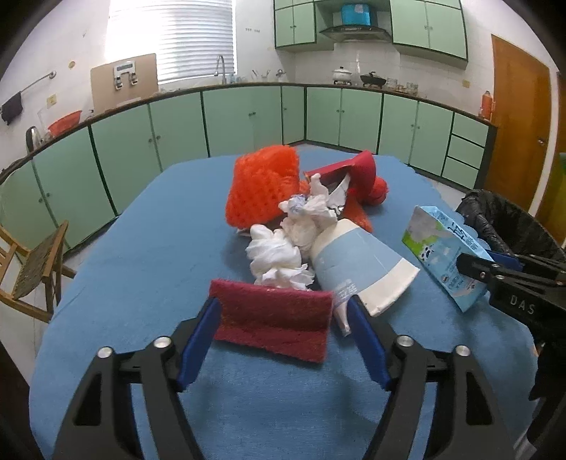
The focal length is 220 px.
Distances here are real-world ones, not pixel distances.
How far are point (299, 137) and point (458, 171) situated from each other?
5.886 feet

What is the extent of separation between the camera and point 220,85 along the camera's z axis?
53.06 inches

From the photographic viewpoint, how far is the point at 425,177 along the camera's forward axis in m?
1.724

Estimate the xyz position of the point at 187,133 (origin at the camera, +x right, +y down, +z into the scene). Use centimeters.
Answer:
(-70.6, -79.1, 135.8)

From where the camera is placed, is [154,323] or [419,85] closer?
[154,323]

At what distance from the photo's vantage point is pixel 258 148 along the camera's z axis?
1.951 meters

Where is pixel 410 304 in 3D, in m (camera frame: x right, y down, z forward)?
(0.108, 0.054, 0.157)

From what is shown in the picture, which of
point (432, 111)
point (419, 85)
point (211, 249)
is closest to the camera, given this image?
point (211, 249)

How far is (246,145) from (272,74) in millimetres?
1280

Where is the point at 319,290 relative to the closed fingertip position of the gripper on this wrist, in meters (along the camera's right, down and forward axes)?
(0.029, 0.003, 0.032)

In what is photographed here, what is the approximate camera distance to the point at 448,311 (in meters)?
0.144

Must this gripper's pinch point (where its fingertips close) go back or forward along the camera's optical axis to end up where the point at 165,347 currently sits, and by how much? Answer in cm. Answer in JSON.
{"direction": "back", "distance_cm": 6.5}

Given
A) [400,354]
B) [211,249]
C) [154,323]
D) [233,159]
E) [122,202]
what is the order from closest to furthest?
[400,354]
[154,323]
[211,249]
[233,159]
[122,202]

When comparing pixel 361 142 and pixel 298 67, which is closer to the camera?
pixel 361 142

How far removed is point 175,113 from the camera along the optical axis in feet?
3.954

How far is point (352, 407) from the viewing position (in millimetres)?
98

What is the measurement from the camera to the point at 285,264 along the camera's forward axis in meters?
0.147

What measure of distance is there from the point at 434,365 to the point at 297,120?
257.3 centimetres

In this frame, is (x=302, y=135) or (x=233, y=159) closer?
(x=233, y=159)

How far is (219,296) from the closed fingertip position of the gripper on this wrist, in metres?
0.041

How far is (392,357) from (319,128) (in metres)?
2.587

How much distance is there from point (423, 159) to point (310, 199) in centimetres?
213.6

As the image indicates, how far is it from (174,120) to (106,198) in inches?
28.28

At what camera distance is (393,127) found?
1.706 meters

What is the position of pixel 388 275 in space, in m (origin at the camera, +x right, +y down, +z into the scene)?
(0.076, 0.024, 0.141)

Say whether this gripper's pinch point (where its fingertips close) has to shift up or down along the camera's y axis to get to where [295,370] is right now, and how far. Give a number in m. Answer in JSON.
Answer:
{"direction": "down", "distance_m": 0.048}

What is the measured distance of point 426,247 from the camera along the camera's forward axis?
0.606 feet
